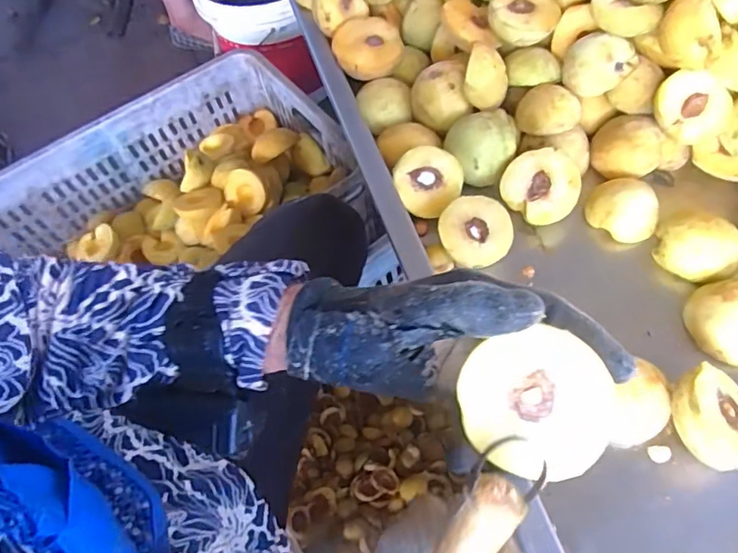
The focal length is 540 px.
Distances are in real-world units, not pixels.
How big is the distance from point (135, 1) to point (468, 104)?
4.330ft

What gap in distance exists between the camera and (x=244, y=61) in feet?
2.83

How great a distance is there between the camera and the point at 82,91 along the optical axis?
139.2 centimetres

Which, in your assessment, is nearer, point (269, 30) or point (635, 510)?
point (635, 510)

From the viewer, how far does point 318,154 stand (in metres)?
0.83

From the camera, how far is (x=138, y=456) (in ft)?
1.34

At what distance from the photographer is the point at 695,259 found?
0.43 m

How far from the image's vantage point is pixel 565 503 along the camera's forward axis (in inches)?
14.88

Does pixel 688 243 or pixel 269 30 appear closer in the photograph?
pixel 688 243

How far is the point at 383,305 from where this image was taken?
0.26 meters

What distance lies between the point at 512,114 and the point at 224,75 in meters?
0.54

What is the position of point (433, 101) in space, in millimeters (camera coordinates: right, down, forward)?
(64, -173, 515)

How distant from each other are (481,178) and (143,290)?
31.4 cm

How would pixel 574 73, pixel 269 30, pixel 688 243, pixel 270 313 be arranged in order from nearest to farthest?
pixel 270 313 → pixel 688 243 → pixel 574 73 → pixel 269 30

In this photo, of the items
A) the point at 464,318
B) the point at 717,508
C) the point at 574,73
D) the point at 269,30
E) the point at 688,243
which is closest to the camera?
the point at 464,318

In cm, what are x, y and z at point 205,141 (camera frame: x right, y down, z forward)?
(-26.1, -22.0, 87.0)

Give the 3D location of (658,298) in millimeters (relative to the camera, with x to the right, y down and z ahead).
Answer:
(249, 18, 448)

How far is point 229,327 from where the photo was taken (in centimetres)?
29.9

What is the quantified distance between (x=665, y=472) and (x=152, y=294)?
1.193 feet

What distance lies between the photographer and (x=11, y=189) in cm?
80.3

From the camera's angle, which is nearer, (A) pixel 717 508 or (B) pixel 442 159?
(A) pixel 717 508

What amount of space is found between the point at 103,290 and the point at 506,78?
0.39 metres

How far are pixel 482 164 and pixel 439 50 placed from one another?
0.16 meters
